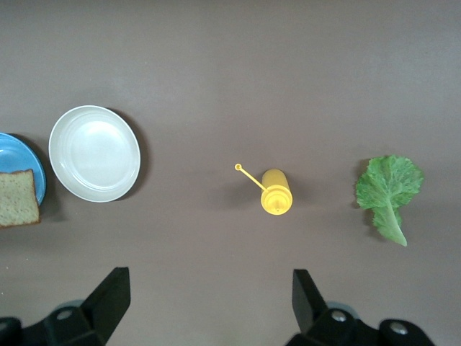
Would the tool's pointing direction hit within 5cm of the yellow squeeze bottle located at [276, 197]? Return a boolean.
False
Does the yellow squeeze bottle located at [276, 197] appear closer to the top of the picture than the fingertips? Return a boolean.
True
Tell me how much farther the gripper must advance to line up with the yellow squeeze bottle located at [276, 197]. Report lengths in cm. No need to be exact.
25
